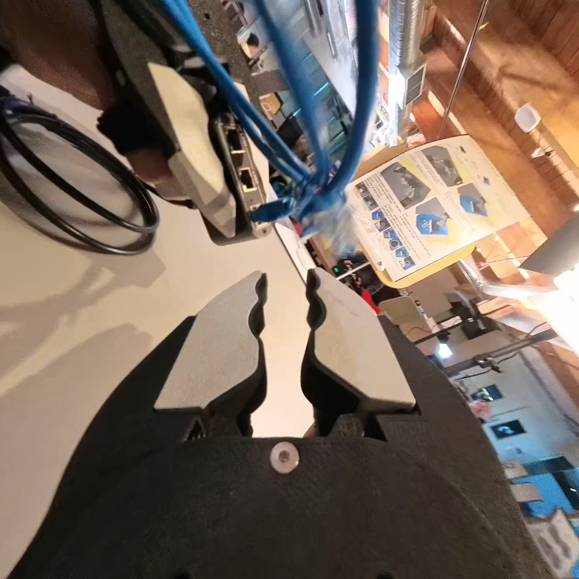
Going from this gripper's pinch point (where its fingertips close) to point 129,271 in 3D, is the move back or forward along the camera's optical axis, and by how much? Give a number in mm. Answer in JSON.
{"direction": "forward", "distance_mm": 52}

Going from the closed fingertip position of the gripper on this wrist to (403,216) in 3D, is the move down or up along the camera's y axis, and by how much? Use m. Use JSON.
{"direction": "up", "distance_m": 0.172}

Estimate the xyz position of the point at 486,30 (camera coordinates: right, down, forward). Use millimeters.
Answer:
(2172, -2856, 2677)

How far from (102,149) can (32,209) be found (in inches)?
3.80

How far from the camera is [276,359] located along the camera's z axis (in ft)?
1.002

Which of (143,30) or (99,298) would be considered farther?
(99,298)

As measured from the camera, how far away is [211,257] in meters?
0.302

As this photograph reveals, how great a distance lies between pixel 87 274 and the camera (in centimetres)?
16.8

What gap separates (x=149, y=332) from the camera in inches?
7.23

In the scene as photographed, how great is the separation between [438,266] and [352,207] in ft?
0.830

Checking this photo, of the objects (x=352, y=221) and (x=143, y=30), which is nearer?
(x=143, y=30)

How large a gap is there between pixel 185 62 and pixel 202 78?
0.023 m

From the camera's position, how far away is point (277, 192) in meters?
4.210

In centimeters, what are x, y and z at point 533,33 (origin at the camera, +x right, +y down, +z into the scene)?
(253.4, -265.6, 252.2)

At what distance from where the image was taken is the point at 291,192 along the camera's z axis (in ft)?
0.447

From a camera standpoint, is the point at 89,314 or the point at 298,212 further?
the point at 89,314

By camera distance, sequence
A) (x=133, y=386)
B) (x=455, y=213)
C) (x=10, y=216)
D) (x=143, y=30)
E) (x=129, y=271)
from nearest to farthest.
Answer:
1. (x=133, y=386)
2. (x=143, y=30)
3. (x=10, y=216)
4. (x=129, y=271)
5. (x=455, y=213)

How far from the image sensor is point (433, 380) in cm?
7.0

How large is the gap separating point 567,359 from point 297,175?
23.726 ft

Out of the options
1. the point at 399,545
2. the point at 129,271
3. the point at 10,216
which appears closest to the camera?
the point at 399,545

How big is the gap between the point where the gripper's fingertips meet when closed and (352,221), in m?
0.522

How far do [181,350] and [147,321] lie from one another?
13.1cm

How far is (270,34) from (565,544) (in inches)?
129.18

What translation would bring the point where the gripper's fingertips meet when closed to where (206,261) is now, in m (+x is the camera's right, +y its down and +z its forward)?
(-0.097, -0.024, 0.144)

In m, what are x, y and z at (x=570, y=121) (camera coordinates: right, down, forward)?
(2.822, -1.692, 2.440)

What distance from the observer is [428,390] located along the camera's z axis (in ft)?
0.220

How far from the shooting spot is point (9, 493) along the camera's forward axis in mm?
98
